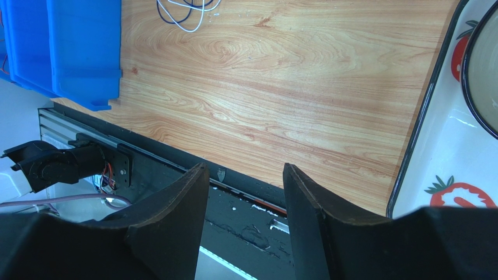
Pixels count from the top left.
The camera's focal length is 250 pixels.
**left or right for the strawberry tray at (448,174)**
Right.

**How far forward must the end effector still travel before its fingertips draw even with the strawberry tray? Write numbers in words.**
Forty-two millimetres.

